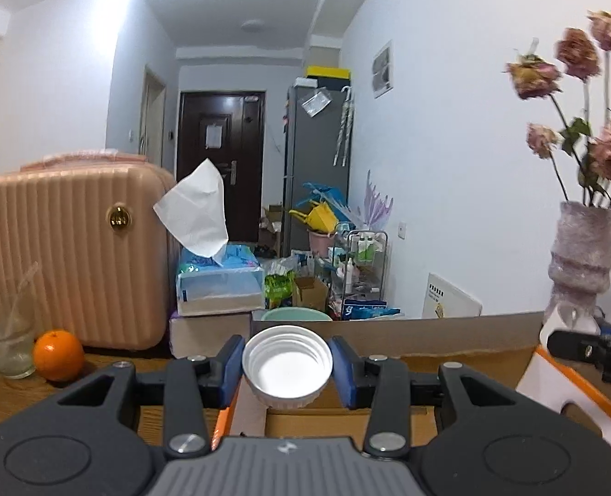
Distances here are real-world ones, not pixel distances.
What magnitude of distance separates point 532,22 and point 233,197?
4200 mm

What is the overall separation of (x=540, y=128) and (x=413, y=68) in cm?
138.3

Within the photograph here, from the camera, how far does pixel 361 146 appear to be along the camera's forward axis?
2599 millimetres

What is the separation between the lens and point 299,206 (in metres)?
2.861

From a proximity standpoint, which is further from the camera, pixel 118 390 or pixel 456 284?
pixel 456 284

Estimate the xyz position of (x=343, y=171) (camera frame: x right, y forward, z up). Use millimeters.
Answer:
(339, 2959, 676)

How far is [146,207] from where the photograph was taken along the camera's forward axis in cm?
34.5

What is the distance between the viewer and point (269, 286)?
97.30 inches

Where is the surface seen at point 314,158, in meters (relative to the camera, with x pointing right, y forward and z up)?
(0.085, 2.905, 0.772)

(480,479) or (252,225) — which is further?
(252,225)

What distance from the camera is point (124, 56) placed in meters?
2.236

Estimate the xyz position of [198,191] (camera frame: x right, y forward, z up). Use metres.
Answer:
(-0.128, 0.398, 0.069)

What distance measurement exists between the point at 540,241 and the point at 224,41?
13.802ft

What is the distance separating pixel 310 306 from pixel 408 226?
85.5 cm

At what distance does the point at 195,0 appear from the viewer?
256.8 cm

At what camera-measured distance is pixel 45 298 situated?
33.4cm

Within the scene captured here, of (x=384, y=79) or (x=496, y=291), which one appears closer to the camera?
(x=496, y=291)

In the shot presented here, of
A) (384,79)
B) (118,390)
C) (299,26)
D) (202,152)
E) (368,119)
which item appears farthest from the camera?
(202,152)

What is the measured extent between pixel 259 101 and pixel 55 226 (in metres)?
4.491

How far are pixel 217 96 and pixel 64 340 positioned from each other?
4.598m

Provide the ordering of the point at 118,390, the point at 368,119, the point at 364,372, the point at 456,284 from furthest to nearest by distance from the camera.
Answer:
the point at 368,119 > the point at 456,284 > the point at 364,372 > the point at 118,390

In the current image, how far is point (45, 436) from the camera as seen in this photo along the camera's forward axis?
0.152 ft

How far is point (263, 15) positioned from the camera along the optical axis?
3002mm
